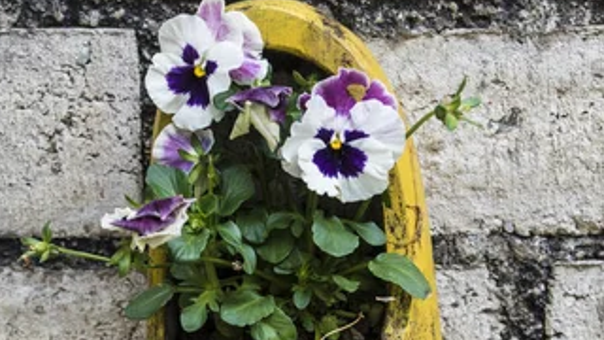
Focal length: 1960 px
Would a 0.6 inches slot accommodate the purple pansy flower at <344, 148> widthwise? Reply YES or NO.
NO
